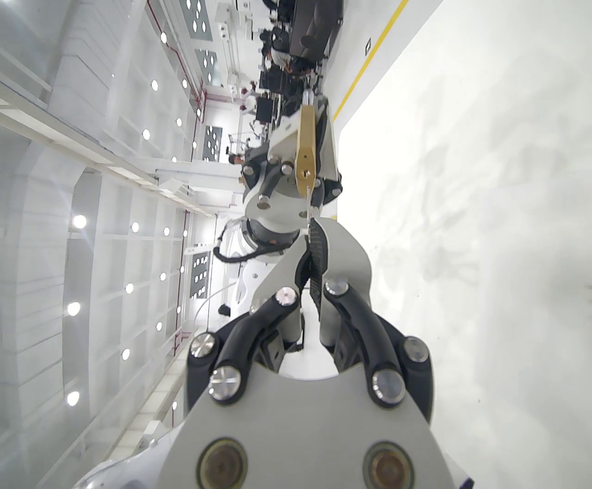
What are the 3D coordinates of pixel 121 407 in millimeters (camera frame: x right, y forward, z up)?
(-3593, 4000, -3505)

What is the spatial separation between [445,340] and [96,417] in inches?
229.54

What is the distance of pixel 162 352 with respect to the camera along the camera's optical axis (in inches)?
215.01

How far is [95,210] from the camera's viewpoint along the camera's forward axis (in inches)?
134.63

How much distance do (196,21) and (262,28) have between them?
2848mm

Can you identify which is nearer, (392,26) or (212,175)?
(392,26)

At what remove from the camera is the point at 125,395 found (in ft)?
13.606

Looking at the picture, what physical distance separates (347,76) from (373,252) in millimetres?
2809

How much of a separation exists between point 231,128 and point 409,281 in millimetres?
7262

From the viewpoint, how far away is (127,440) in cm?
370.7

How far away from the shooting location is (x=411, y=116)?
0.346m

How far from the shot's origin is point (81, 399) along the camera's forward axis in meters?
3.129

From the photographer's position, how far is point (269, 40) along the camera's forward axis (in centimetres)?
334.9

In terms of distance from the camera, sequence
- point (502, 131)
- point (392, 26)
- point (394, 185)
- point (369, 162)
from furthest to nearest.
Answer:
point (392, 26), point (369, 162), point (394, 185), point (502, 131)

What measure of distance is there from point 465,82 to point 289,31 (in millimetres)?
4086

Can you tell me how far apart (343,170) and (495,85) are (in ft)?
1.350

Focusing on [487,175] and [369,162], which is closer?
[487,175]

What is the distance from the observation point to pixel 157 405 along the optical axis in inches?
177.05

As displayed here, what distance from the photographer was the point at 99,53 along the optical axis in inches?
114.35

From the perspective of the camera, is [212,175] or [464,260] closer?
[464,260]

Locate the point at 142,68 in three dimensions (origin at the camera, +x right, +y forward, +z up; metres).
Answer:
(-3.113, 4.039, 3.266)

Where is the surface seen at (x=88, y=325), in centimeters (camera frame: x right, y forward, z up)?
(-349.1, 333.8, -151.9)

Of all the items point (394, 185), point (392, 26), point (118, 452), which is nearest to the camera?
point (394, 185)
